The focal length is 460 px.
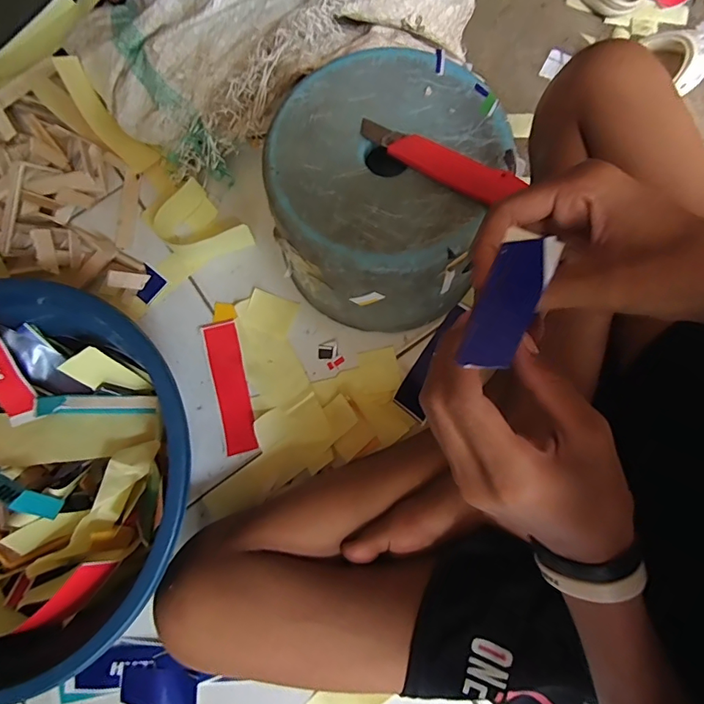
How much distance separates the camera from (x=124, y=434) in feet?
1.624

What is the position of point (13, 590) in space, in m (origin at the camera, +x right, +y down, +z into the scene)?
(-0.347, 0.245, 0.468)

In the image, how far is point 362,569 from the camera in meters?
0.426

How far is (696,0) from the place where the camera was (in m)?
0.787

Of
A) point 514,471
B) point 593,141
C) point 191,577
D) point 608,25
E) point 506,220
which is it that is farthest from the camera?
point 608,25

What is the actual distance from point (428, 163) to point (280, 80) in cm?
22.3

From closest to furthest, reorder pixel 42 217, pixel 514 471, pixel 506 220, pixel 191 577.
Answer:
1. pixel 514 471
2. pixel 506 220
3. pixel 191 577
4. pixel 42 217

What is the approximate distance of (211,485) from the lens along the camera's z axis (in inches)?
20.33

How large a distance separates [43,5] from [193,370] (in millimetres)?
544

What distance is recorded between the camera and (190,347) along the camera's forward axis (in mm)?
548

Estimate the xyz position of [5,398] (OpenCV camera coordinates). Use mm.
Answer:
(-357, 48, 468)

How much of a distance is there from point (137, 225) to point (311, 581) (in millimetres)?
483

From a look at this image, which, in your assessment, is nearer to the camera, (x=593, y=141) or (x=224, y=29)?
(x=593, y=141)

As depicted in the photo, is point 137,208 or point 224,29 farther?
point 137,208

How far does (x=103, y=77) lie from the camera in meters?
0.565

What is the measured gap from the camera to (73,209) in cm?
58.1

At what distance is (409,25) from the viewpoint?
589 mm

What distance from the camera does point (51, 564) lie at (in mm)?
464

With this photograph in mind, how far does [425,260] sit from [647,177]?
228 millimetres

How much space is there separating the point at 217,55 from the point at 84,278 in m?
0.307

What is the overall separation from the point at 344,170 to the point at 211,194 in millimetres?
248

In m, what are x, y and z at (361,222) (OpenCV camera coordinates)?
(0.008, -0.114, 0.404)

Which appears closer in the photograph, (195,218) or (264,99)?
(264,99)
